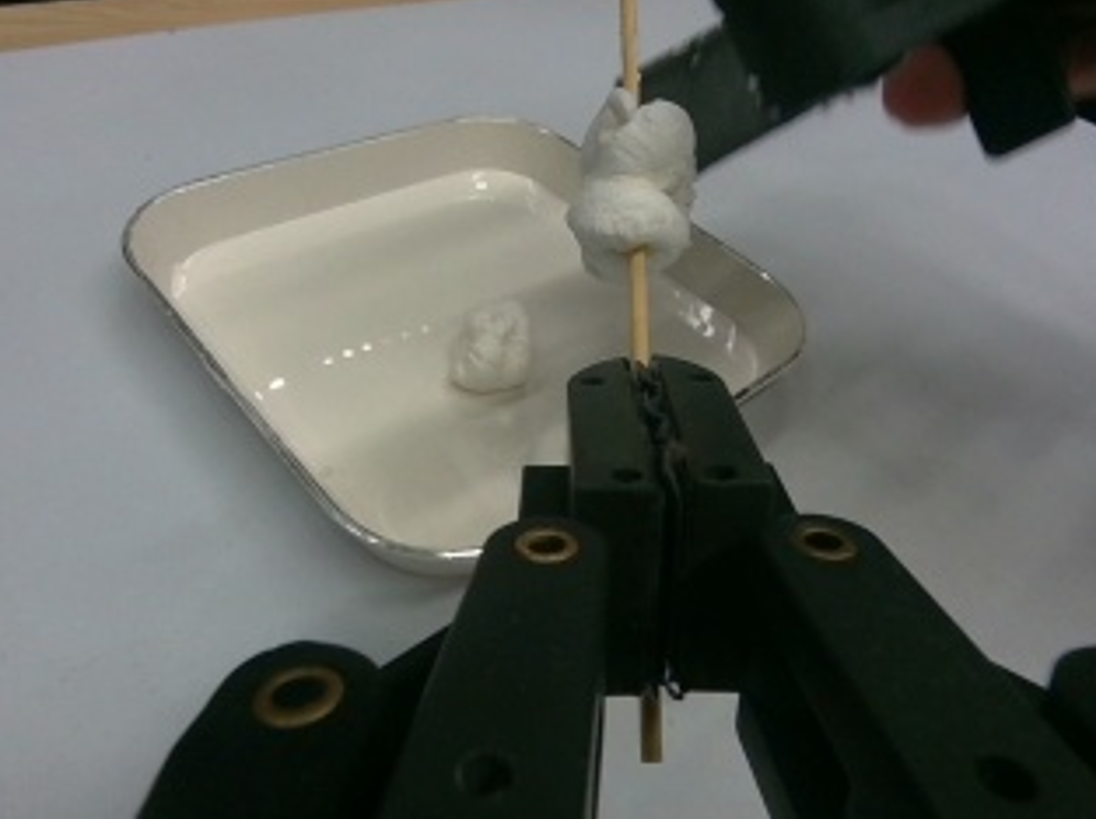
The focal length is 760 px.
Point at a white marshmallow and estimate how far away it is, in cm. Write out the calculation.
Position in the image: (491, 344)
Endpoints: (490, 306), (490, 390)
Size in pixels = 390 - 306 = 84 px
Physical size: about 2.2 cm
Distance = focal length * physical size / size in pixels = 760 * 2.2 / 84 = 19.9 cm
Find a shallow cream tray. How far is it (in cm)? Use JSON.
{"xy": [316, 260], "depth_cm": 23.1}
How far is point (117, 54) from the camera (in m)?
0.305
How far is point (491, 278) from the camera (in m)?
0.239
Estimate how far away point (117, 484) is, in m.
0.168
